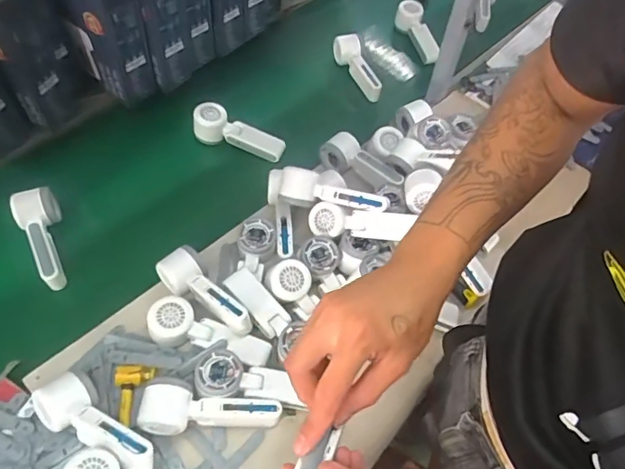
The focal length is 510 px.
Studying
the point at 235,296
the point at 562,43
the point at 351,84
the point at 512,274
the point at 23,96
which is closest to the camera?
the point at 562,43

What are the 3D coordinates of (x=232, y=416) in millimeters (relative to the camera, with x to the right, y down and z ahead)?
(-96, 220, 619)

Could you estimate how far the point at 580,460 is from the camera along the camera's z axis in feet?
1.18

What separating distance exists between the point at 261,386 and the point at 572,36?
508mm

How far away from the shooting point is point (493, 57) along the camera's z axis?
43.97 inches

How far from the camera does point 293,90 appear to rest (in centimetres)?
109.7

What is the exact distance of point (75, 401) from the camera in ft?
1.98

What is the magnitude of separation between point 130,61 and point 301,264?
50.0 cm

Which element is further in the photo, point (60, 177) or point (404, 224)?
point (60, 177)

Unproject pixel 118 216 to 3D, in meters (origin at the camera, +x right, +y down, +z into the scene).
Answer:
(-0.324, -0.030, 0.861)

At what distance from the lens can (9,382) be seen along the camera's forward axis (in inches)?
25.84

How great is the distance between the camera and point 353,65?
107.3cm

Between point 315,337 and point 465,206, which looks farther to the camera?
point 465,206

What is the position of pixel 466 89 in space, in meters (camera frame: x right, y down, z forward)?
(0.326, -0.307, 1.059)

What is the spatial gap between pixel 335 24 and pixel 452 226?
3.211ft

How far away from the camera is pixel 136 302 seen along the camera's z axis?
2.387ft

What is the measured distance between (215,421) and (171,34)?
675 millimetres

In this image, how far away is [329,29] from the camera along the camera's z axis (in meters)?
1.23

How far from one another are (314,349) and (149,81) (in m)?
0.75

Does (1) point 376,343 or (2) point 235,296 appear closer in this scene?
(1) point 376,343

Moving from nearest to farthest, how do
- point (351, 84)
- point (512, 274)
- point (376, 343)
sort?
point (376, 343) → point (512, 274) → point (351, 84)

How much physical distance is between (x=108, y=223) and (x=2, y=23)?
1.077 ft

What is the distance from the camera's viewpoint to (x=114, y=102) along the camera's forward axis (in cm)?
95.3
